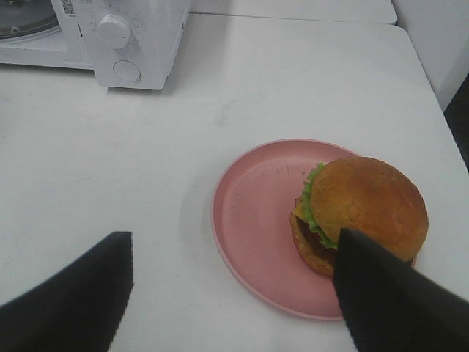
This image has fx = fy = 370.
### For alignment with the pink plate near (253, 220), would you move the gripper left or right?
Right, judging by the image.

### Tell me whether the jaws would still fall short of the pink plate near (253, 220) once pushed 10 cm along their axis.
Yes.

